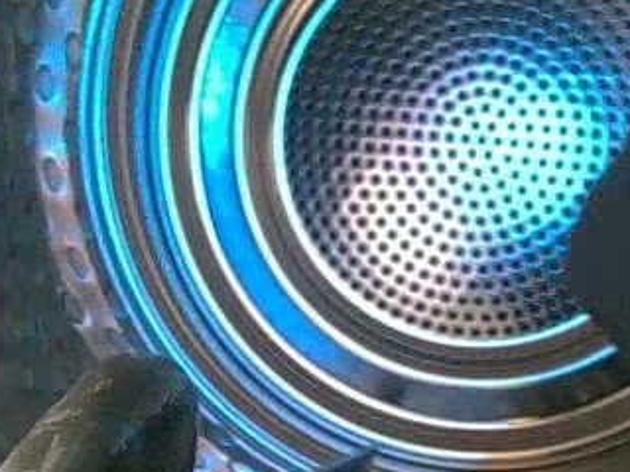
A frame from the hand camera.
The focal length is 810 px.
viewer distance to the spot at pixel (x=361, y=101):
658 millimeters
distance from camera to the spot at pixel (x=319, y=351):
649 millimeters
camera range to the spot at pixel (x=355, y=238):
658 millimeters
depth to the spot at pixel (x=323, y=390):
641 millimeters
